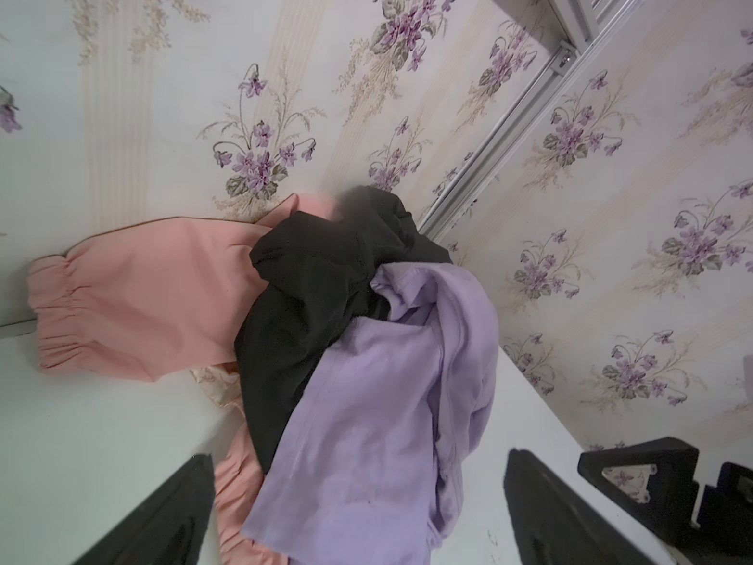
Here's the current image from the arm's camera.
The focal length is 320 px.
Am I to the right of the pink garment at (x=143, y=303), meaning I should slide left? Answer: Yes.
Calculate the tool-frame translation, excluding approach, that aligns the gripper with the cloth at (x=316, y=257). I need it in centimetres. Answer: Left 4.1 centimetres, down 2.8 centimetres.
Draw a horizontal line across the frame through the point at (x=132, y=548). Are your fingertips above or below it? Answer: Above.
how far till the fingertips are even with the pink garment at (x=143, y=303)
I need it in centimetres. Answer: 16.2 centimetres.
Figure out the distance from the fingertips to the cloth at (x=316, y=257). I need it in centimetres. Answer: 22.9 centimetres.
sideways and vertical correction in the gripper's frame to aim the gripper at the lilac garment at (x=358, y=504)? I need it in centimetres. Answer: Left 0.2 centimetres, down 15.7 centimetres.
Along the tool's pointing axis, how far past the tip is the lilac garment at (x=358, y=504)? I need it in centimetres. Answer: 8.6 centimetres.
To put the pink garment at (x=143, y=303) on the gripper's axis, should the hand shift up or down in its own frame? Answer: Down.
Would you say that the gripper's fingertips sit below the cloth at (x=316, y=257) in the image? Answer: Yes.
